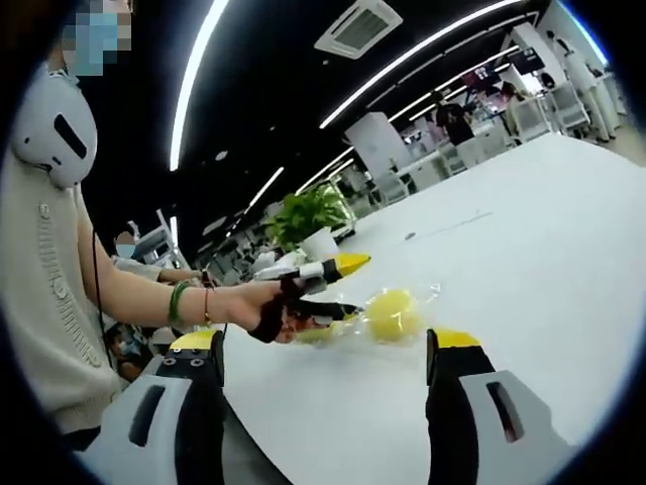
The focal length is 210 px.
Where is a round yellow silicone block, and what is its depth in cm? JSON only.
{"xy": [394, 318], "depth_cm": 25.4}
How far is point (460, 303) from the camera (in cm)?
23.6
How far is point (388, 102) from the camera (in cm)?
499.5
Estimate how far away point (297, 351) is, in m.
0.376
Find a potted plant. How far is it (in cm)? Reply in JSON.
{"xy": [308, 217], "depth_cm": 87.0}
